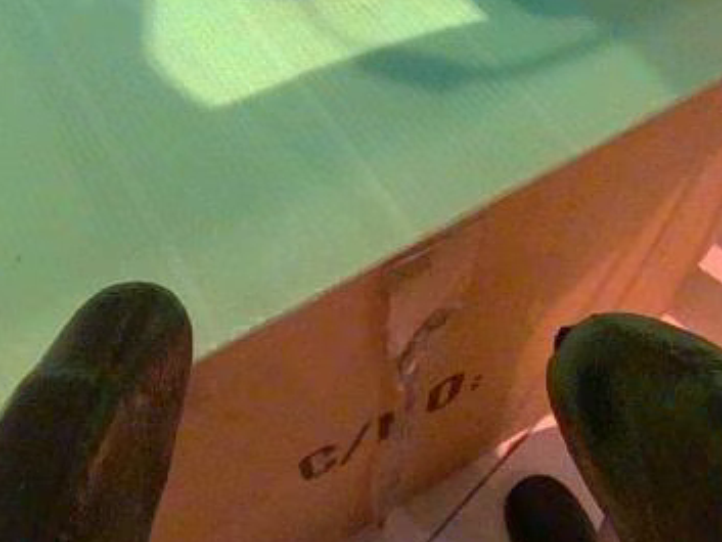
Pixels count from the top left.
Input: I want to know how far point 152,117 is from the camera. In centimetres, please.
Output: Approximately 26.7 cm.
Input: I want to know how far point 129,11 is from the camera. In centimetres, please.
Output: Approximately 28.7 cm.
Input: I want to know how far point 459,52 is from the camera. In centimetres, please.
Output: Approximately 28.0 cm.
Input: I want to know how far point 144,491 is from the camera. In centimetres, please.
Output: Approximately 8.1 cm.
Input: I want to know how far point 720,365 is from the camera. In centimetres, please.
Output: Approximately 8.2 cm.
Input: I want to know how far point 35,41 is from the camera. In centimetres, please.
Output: Approximately 28.0 cm.
